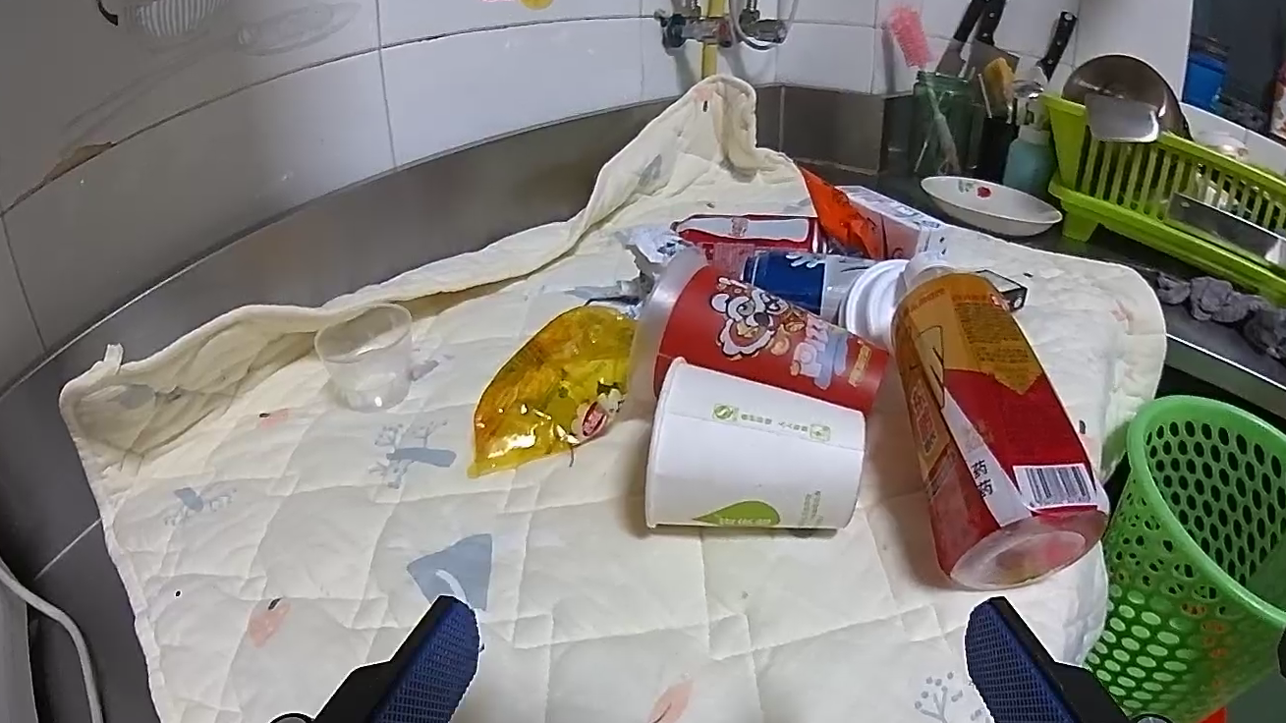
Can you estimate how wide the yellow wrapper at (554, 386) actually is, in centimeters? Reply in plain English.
The yellow wrapper at (554, 386) has a width of 5.9 centimeters.
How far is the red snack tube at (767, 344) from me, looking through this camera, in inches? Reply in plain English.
Relative to the camera, the red snack tube at (767, 344) sits at a depth of 11.0 inches.
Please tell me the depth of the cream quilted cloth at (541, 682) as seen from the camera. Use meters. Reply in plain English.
The camera sees the cream quilted cloth at (541, 682) at a depth of 0.204 meters.
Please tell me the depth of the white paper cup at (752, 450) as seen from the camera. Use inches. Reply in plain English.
The estimated depth of the white paper cup at (752, 450) from the camera is 9.3 inches.
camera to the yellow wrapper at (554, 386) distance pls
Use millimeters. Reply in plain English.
Measured from the camera, the yellow wrapper at (554, 386) is 298 millimeters away.
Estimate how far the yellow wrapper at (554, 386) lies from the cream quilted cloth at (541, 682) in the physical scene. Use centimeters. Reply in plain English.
Measured point to point, the cream quilted cloth at (541, 682) and the yellow wrapper at (554, 386) are 15.0 centimeters apart.
